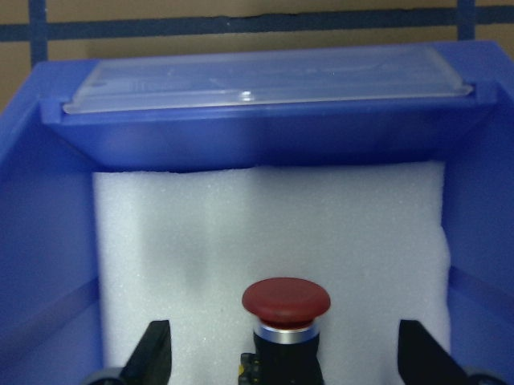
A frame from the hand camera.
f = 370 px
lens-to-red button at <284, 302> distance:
6.0 inches
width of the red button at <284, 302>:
1.4 inches
